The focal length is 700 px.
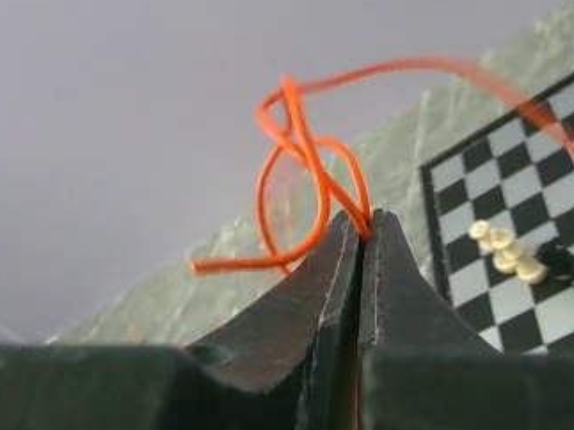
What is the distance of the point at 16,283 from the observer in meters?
1.174

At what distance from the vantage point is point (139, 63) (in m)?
0.871

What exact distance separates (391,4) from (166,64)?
28.5cm

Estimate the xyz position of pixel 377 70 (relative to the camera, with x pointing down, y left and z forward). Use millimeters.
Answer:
(-178, -111, 844)

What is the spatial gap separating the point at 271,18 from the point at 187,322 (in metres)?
0.416

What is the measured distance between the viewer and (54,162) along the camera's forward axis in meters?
0.993

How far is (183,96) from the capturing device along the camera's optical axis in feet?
2.952

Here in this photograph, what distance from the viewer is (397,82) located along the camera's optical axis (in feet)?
2.805

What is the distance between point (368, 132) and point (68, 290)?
1.863 ft

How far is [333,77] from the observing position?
858 mm

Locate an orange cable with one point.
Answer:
(292,144)

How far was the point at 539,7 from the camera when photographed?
76.5 centimetres

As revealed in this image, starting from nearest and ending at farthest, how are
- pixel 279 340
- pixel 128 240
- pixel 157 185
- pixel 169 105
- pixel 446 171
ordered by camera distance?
1. pixel 279 340
2. pixel 446 171
3. pixel 169 105
4. pixel 157 185
5. pixel 128 240

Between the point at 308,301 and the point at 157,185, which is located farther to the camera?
the point at 157,185

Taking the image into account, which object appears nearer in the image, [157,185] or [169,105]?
[169,105]

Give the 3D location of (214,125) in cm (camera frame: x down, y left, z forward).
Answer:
(-11.8, 9.3, 92.6)

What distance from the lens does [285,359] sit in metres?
0.075

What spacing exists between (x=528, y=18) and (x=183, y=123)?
45.5 cm
